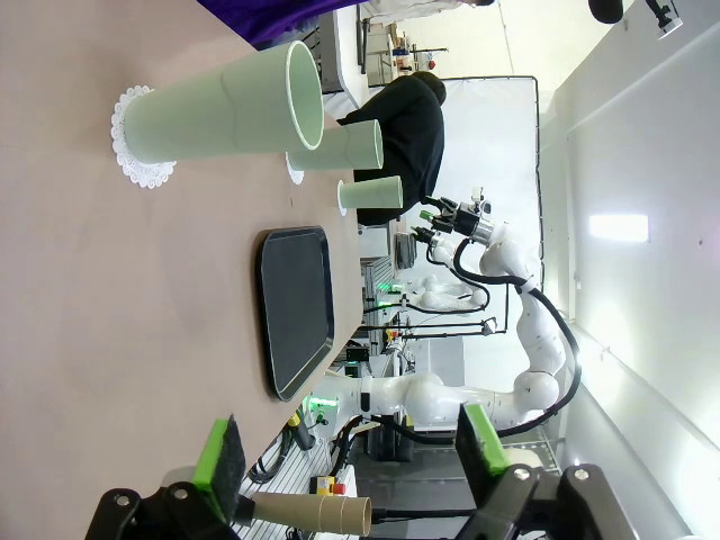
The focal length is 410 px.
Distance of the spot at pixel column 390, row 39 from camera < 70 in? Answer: No.
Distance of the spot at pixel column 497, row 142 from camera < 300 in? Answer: Yes.
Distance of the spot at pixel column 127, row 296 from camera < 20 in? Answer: Yes.
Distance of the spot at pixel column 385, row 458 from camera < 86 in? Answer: No.
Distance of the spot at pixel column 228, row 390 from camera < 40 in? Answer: Yes.
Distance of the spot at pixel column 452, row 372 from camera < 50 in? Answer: No.
